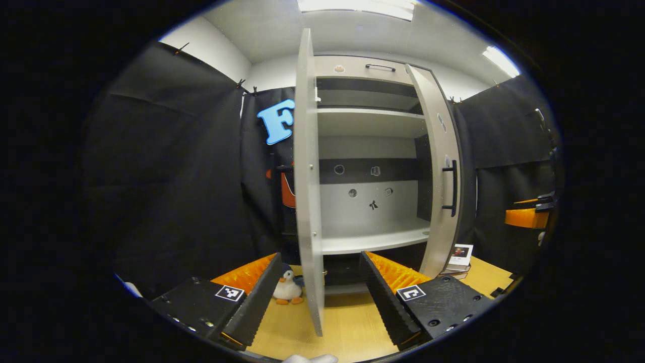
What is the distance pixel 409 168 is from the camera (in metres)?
0.678

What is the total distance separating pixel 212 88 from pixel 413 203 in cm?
125.1

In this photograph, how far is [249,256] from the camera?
95.2cm

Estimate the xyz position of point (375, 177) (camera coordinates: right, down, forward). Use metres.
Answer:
(0.214, -0.036, 0.678)

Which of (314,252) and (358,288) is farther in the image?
(358,288)

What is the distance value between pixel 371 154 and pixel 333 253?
47.9 centimetres

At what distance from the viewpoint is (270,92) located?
0.964 metres

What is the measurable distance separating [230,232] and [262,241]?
29.0 cm

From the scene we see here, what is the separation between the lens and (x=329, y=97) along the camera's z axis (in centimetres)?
55.7

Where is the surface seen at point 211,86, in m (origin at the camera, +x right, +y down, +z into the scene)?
(-0.612, -0.596, 0.548)

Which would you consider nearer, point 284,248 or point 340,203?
point 340,203

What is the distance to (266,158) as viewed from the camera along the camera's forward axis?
1004 mm

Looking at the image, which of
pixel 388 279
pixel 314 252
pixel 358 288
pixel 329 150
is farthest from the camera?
pixel 329 150

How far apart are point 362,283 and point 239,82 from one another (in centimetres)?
141.8

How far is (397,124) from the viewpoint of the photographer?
49.5 cm

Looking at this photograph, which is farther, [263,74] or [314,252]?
[263,74]

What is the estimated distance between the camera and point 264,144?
100.1 cm

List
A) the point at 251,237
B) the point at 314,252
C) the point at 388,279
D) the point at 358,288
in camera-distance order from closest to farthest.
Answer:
1. the point at 388,279
2. the point at 314,252
3. the point at 358,288
4. the point at 251,237

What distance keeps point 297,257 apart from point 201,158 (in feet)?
3.115

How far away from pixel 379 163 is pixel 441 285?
25.87 inches

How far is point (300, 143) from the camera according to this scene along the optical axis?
0.163 meters

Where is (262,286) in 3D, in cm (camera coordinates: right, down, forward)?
(-4.5, 8.2, 8.8)

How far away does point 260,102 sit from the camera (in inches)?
38.17
